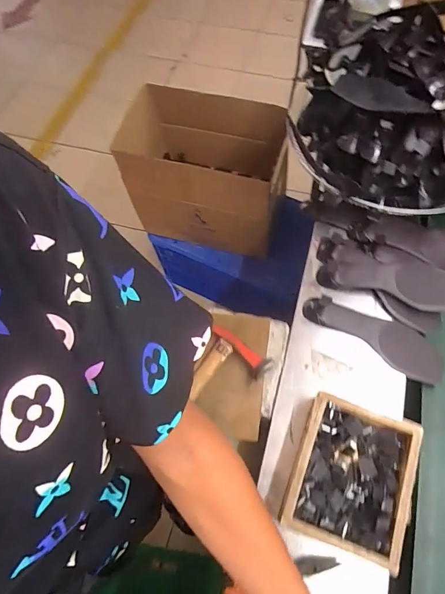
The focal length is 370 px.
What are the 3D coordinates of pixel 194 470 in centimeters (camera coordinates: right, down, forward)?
(-2.4, 15.8, 34.2)

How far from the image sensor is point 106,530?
0.450 metres

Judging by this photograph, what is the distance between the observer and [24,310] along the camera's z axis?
20.3 cm

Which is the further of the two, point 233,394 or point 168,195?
point 168,195

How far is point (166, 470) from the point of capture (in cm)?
34.7

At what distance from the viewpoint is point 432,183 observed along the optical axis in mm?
624

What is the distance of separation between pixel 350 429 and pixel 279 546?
214 mm

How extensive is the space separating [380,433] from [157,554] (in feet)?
3.135

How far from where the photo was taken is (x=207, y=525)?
1.164 ft

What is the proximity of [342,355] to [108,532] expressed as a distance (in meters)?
0.405

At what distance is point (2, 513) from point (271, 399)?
1.311 feet

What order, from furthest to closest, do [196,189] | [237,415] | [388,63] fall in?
[196,189], [388,63], [237,415]

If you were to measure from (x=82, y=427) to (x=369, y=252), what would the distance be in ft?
1.839

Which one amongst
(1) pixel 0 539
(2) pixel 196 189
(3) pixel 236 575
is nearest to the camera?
(1) pixel 0 539

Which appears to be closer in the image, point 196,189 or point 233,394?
point 233,394

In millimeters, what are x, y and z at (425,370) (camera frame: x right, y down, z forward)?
(331, 119, 572)

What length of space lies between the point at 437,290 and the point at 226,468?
0.453 metres

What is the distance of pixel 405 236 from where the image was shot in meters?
0.677

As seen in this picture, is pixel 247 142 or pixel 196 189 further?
pixel 247 142

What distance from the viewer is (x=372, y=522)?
1.483ft

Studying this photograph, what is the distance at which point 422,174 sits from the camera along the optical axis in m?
0.628

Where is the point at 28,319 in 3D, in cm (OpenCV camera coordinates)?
(-9.9, 1.2, 20.5)

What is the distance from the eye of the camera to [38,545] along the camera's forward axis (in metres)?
0.262
